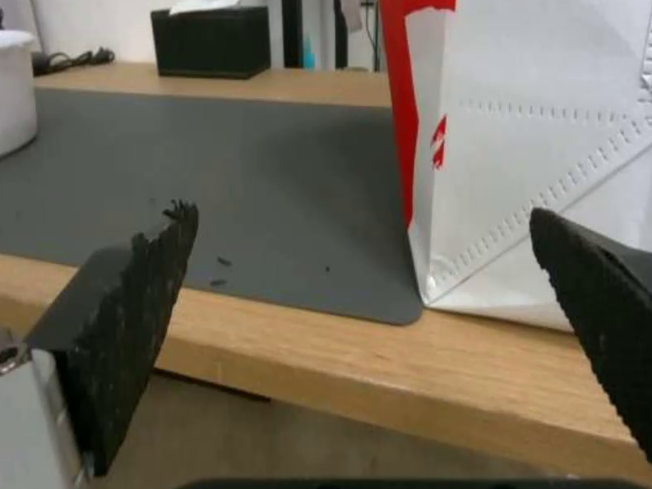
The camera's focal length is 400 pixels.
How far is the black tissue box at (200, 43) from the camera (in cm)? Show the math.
True size ≈ 22.8 cm
Endpoints: (155, 46), (269, 41)
Size in the image = √((269 - 155)² + (46 - 41)²) = 114 px
Distance = focal length · true size / size in the image = 400 · 22.8 / 114 = 80.0 cm
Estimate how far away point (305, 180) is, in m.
0.42
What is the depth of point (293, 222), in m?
0.36
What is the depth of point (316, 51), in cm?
135.8
